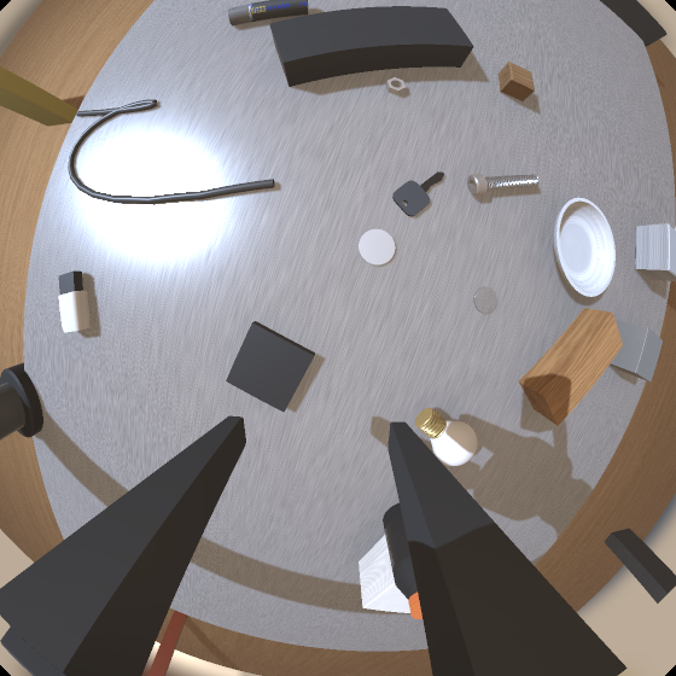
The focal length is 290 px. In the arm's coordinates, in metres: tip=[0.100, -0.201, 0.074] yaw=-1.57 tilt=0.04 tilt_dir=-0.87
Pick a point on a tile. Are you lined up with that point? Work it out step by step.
Tile: at (269, 366)
Spot straight below the gripper: (322, 371)
Gap right in the image ~ -0.036 m
Gap up in the image ~ 0.006 m
Image right, in the arm's axes = (cos(yaw), sin(yaw)) = (cos(-1.57), sin(-1.57)) = (0.001, -1.000)
Image up, in the arm's axes = (-sin(yaw), cos(yaw)) = (1.000, 0.001)
Move = gap right * image right + gap up * image up = -0.036 * (0.001, -1.000) + 0.006 * (1.000, 0.001) = (0.006, 0.036) m
New position = tip + move = (0.100, -0.201) + (0.006, 0.036) = (0.106, -0.165) m
Length of the move = sqrt(0.006**2 + 0.036**2) = 0.036 m
Lined up (within 0.02 m)? 0.036 >= 0.02, so no
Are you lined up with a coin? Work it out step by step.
Coin: at (377, 246)
Spot straight below the gripper: (322, 371)
Gap right in the image ~ 0.035 m
Gap up in the image ~ 0.087 m
Image right, in the arm's axes = (cos(yaw), sin(yaw)) = (cos(-1.57), sin(-1.57)) = (0.001, -1.000)
Image up, in the arm's axes = (-sin(yaw), cos(yaw)) = (1.000, 0.001)
Move = gap right * image right + gap up * image up = 0.035 * (0.001, -1.000) + 0.087 * (1.000, 0.001) = (0.087, -0.035) m
New position = tip + move = (0.100, -0.201) + (0.087, -0.035) = (0.187, -0.236) m
Length of the move = sqrt(0.087**2 + (-0.035)**2) = 0.094 m
Lined up (within 0.02 m)? 0.094 >= 0.02, so no
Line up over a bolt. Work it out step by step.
Bolt: at (499, 182)
Spot straight below the gripper: (322, 371)
Gap right in the image ~ 0.125 m
Gap up in the image ~ 0.142 m
Image right, in the arm's axes = (cos(yaw), sin(yaw)) = (cos(-1.57), sin(-1.57)) = (0.001, -1.000)
Image up, in the arm's axes = (-sin(yaw), cos(yaw)) = (1.000, 0.001)
Move = gap right * image right + gap up * image up = 0.125 * (0.001, -1.000) + 0.142 * (1.000, 0.001) = (0.142, -0.125) m
New position = tip + move = (0.100, -0.201) + (0.142, -0.125) = (0.242, -0.326) m
Length of the move = sqrt(0.142**2 + (-0.125)**2) = 0.189 m
Lined up already (within 0.02 m)? 0.189 >= 0.02, so no
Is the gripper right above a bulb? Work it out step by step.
Bulb: at (448, 437)
Spot straight below the gripper: (322, 371)
Gap right in the image ~ 0.087 m
Gap up in the image ~ -0.040 m
Image right, in the arm's axes = (cos(yaw), sin(yaw)) = (cos(-1.57), sin(-1.57)) = (0.001, -1.000)
Image up, in the arm's axes = (-sin(yaw), cos(yaw)) = (1.000, 0.001)
Move = gap right * image right + gap up * image up = 0.087 * (0.001, -1.000) + (-0.040) * (1.000, 0.001) = (-0.040, -0.087) m
New position = tip + move = (0.100, -0.201) + (-0.040, -0.087) = (0.060, -0.288) m
Length of the move = sqrt((-0.040)**2 + (-0.087)**2) = 0.096 m
Lined up (within 0.02 m)? 0.096 >= 0.02, so no
